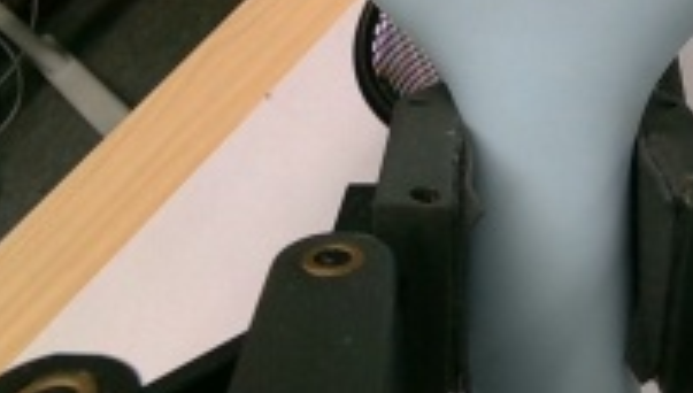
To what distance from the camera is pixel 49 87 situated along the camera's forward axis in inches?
65.64

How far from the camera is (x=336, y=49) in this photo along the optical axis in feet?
1.188

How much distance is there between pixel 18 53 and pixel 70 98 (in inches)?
11.59

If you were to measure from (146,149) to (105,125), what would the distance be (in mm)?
1101

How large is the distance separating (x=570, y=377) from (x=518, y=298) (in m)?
0.012

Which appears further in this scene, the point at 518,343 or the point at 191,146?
the point at 191,146

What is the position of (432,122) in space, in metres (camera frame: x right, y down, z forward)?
(0.012, -0.010, 0.100)

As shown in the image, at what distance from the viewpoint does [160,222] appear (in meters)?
0.357

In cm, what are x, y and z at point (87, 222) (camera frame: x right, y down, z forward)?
(-12.7, 1.2, 41.1)

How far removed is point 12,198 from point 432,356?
157.2cm

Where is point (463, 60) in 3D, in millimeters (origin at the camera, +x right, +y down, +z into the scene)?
(15, -18, 96)

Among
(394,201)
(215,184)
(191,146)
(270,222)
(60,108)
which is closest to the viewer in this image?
(394,201)

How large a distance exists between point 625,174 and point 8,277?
38.5cm

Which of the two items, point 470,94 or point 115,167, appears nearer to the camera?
point 470,94

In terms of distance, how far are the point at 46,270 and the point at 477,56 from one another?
0.356 metres

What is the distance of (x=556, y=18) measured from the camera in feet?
0.289

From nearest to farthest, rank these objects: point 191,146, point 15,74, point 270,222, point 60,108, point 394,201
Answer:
1. point 394,201
2. point 270,222
3. point 191,146
4. point 60,108
5. point 15,74

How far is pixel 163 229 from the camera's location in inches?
13.91

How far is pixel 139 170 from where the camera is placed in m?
0.415

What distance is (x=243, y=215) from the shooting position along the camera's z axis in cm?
33.5

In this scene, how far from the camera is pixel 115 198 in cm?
41.2

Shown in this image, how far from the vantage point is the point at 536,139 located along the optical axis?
0.092 meters

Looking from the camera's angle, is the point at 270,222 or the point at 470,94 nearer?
the point at 470,94
